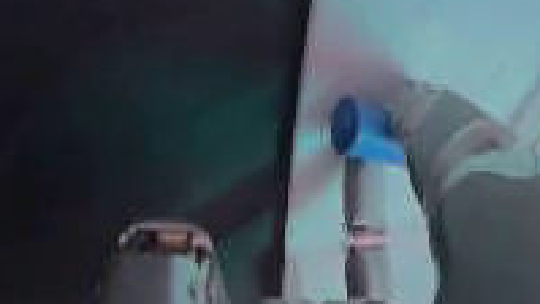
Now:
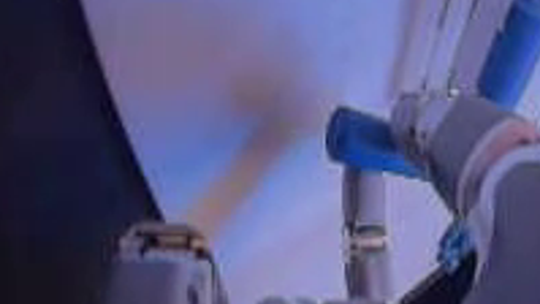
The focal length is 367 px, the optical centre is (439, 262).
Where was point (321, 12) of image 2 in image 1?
[495, 34]
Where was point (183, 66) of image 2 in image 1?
[377, 26]
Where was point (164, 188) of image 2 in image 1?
[305, 139]
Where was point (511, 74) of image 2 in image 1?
out of view
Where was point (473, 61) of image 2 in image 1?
out of view
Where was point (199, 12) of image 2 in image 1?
out of view
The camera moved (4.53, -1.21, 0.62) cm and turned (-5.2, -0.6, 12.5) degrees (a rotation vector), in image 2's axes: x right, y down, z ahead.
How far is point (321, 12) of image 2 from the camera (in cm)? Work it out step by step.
In image 1: (495, 34)
Lens distortion: too large to triangulate
Estimated depth ≈ 10.9 cm
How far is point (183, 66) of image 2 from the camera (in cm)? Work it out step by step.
In image 1: (377, 26)
Lens distortion: too large to triangulate
Estimated depth ≈ 8.5 cm
